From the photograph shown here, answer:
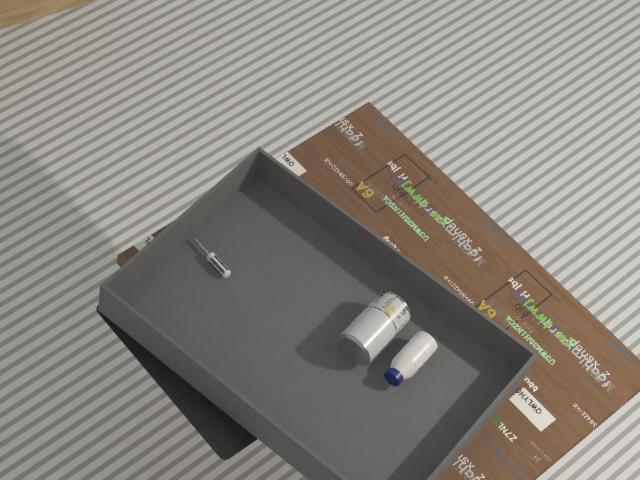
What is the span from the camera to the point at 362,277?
253.2cm

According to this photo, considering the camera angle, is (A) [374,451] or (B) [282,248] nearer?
(A) [374,451]

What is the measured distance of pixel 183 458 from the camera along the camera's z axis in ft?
9.786

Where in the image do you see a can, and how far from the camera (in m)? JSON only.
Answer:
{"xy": [374, 328], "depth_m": 2.399}

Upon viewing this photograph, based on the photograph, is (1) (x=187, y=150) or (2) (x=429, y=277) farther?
(1) (x=187, y=150)

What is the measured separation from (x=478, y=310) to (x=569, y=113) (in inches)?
53.78

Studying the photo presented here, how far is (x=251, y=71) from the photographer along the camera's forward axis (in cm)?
359.6

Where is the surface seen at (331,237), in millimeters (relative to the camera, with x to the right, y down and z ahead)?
(20, -4, 2569)

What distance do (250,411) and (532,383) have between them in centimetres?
50.0

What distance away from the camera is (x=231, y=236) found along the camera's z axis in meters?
2.535

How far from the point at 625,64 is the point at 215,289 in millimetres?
1743

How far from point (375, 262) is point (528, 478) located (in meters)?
0.454

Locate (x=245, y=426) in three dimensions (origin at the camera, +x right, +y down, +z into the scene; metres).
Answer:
(-0.118, 0.295, 2.329)

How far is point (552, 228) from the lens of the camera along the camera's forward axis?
136.71 inches

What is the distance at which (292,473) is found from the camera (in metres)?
3.003

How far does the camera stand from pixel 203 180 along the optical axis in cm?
338.6

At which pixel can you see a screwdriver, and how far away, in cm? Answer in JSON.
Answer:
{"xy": [215, 262], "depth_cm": 248.0}

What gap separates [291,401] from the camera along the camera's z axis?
7.783 feet
